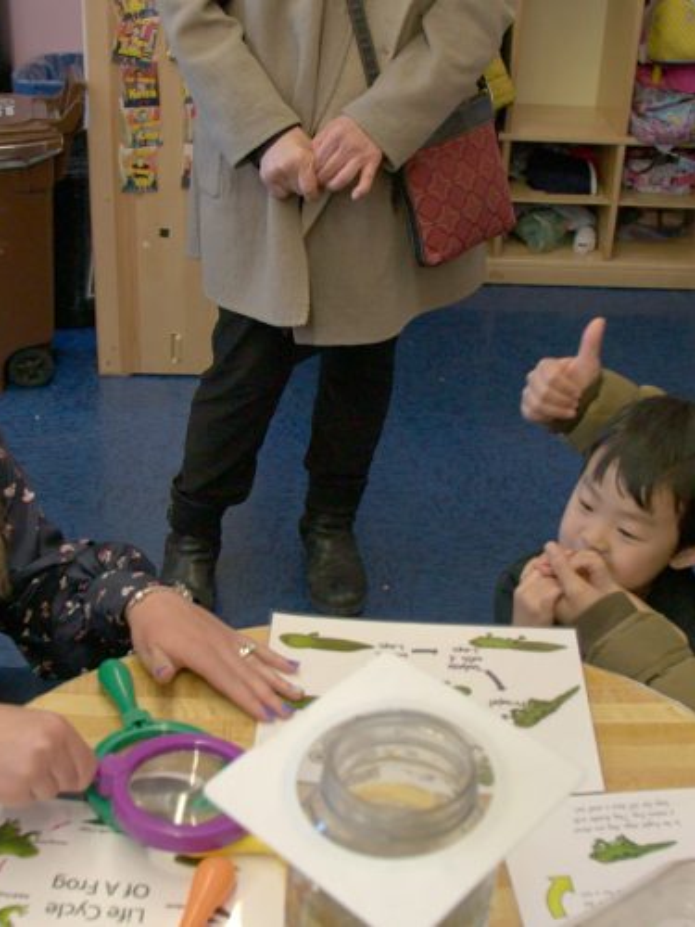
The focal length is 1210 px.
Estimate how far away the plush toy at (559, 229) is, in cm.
395.5
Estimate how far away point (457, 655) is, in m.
1.07
